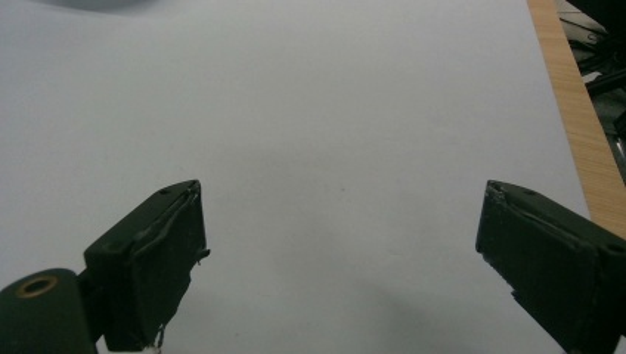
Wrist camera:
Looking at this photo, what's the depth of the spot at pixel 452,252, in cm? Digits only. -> 14.5
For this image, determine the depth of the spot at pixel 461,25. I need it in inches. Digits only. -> 10.6
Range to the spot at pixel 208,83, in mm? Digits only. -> 215
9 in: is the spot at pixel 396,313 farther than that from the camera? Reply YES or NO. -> NO
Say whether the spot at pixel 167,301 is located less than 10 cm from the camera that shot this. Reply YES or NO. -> YES
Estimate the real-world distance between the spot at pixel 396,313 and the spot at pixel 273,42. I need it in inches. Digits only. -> 8.3
